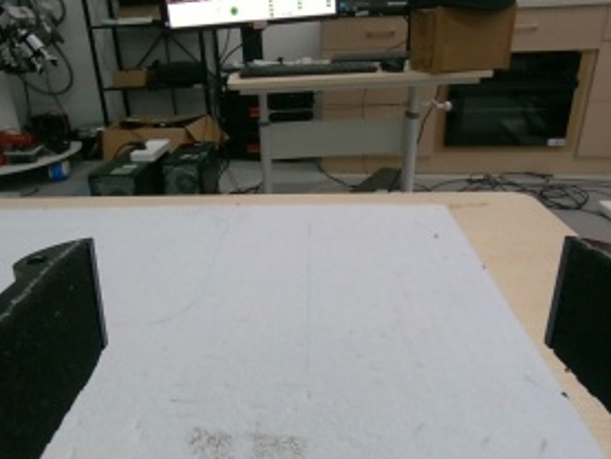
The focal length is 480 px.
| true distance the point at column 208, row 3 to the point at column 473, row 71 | 933 millimetres |
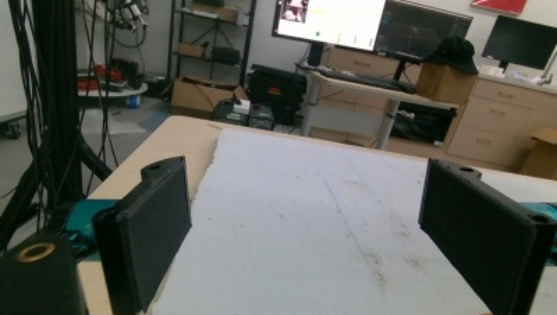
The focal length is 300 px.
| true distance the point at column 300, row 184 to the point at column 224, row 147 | 127 millimetres |
